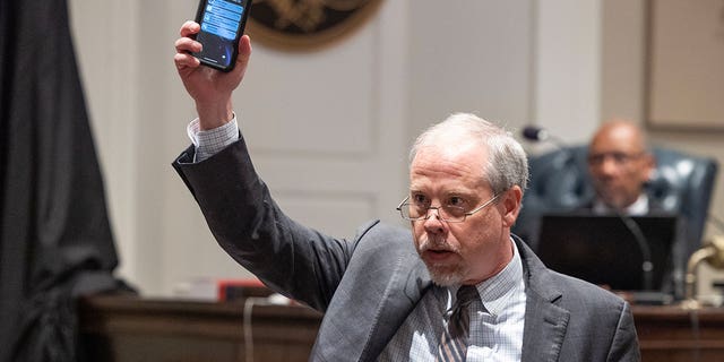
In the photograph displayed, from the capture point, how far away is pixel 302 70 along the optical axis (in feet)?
36.3

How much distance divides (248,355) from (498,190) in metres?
2.55

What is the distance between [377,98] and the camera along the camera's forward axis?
1126 cm

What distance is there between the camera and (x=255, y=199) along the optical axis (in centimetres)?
435

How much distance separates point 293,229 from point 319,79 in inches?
257

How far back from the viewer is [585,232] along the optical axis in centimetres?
758

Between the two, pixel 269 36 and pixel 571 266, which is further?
pixel 269 36

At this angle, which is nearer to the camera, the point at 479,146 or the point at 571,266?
the point at 479,146

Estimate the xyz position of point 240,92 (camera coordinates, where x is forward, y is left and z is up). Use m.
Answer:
(10.88, 0.55, 0.40)

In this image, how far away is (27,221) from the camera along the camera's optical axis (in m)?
7.82

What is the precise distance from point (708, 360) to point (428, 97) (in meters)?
4.72

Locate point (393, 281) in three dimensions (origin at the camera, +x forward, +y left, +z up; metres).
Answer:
(4.62, -0.06, -0.19)

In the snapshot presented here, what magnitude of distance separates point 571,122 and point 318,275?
6.92 meters

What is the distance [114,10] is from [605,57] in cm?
277

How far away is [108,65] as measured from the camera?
1020 centimetres

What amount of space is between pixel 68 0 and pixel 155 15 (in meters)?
1.58

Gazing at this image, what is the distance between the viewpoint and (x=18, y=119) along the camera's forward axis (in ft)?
25.7

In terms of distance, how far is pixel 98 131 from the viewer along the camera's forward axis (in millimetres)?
10185

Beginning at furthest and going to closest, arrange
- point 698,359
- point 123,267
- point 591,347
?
point 123,267 > point 698,359 > point 591,347

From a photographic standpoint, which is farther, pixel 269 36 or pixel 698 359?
pixel 269 36

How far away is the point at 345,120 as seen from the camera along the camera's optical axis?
1123 centimetres

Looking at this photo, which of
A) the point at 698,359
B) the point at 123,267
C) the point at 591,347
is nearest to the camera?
the point at 591,347

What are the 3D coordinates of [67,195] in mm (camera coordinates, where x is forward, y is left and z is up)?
(8019, 987, -47)
